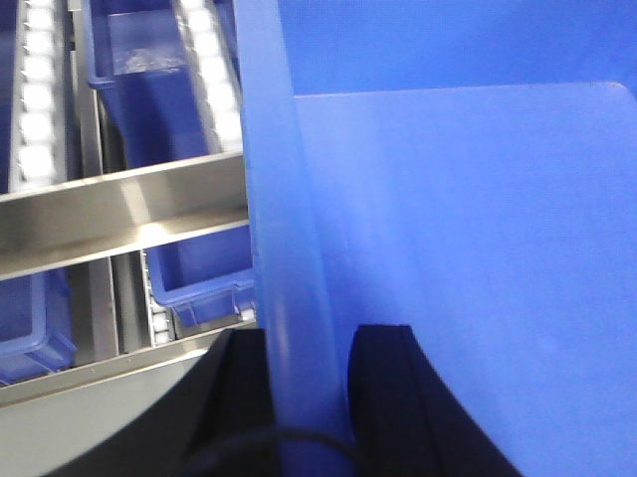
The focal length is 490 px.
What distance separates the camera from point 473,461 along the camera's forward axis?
2.76 inches

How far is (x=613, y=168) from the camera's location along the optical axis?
362 millimetres

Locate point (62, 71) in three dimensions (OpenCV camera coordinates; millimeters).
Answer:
(-224, -133, 454)

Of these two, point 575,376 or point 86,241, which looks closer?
point 575,376

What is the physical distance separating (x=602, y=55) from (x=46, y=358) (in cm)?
81.1

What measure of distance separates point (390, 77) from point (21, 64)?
326mm

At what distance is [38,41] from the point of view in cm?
46.0

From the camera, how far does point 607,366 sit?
284 mm

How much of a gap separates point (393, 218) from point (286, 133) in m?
0.195

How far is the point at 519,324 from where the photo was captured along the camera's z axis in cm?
27.9

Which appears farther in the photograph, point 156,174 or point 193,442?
point 156,174

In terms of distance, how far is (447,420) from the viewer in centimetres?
7.9

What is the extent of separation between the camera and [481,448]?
7.3cm

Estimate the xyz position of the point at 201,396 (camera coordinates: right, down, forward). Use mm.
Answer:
(-18, 30, 83)

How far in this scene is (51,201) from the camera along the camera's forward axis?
1.136 feet

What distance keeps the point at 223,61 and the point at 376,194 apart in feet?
0.717

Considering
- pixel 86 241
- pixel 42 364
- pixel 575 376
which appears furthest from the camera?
pixel 42 364

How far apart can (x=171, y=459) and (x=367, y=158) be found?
276mm

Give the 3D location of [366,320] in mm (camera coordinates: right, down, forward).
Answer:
(37, 64, 301)

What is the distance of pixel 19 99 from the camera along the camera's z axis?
0.414 m

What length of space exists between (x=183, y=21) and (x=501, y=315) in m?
0.392

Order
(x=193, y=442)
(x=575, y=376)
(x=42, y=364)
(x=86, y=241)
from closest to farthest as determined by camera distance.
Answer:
1. (x=193, y=442)
2. (x=575, y=376)
3. (x=86, y=241)
4. (x=42, y=364)

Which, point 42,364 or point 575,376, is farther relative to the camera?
point 42,364
